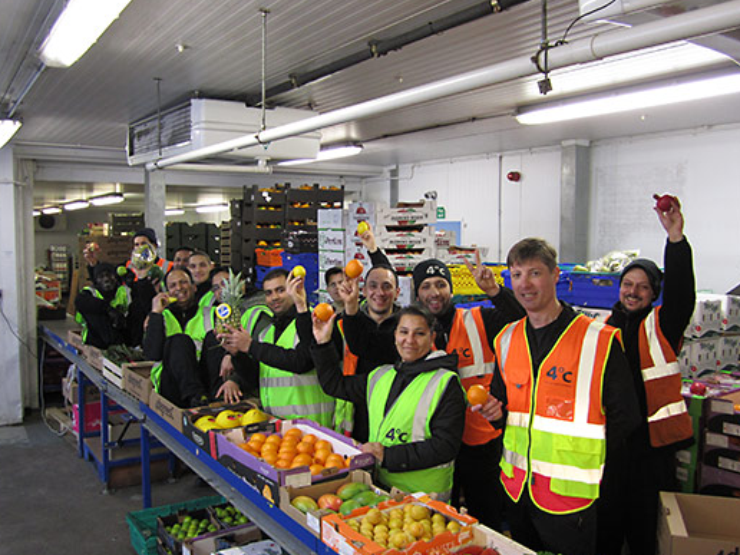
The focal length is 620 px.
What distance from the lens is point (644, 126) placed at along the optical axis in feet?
29.6

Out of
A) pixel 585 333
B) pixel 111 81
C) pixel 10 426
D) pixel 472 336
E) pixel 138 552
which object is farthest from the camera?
pixel 10 426

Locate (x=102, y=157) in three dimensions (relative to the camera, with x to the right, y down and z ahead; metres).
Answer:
(-4.23, -1.90, 9.83)

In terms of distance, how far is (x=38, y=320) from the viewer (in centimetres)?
953

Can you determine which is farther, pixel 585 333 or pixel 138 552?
pixel 138 552

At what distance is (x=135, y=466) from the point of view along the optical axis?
605cm

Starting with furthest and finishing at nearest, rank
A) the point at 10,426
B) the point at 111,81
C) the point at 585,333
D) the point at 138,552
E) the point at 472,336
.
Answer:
the point at 10,426, the point at 111,81, the point at 138,552, the point at 472,336, the point at 585,333

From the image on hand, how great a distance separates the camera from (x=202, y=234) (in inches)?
534

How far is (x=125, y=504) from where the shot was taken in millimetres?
5638

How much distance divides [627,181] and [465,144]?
2699mm

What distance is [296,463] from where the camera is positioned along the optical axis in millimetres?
2812

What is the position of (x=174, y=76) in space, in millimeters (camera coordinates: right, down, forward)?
(-1671, -1715, 5311)

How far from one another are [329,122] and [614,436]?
9.18 ft

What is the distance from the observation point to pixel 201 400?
4.34 meters

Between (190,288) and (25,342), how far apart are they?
195 inches

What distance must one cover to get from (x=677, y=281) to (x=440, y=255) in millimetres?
4010

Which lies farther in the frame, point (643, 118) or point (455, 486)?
point (643, 118)

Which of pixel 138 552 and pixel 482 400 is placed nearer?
pixel 482 400

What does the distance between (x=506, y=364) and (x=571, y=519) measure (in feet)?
2.13

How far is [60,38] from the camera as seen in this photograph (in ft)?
10.7

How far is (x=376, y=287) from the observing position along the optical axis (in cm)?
368

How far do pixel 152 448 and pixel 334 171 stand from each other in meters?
8.12

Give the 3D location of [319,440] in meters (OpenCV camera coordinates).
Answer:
(-0.26, 0.82, 3.12)
